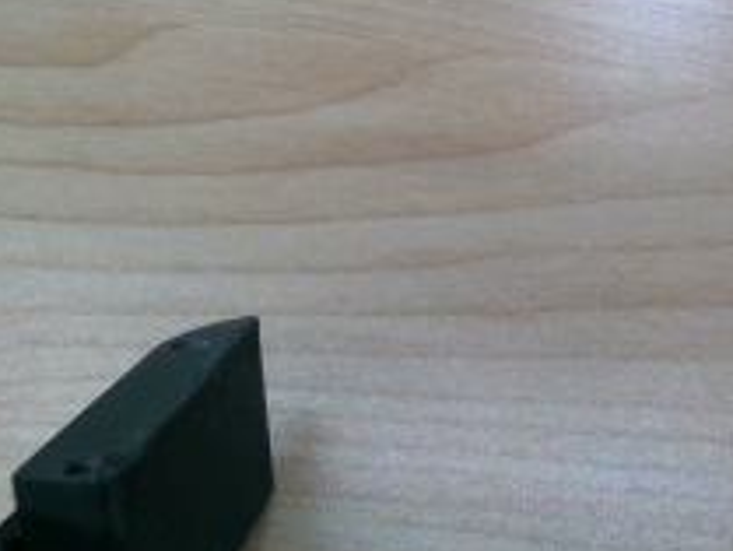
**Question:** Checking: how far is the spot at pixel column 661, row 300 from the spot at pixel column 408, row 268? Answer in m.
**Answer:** 0.049m.

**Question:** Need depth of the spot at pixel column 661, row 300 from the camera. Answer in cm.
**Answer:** 13.8cm.

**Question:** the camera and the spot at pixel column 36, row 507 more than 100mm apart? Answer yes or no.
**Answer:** No.

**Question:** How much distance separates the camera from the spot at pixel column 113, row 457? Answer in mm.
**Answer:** 70mm.

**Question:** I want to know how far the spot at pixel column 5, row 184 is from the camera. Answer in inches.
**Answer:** 6.9in.

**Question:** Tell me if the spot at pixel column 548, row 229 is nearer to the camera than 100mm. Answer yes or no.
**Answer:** No.

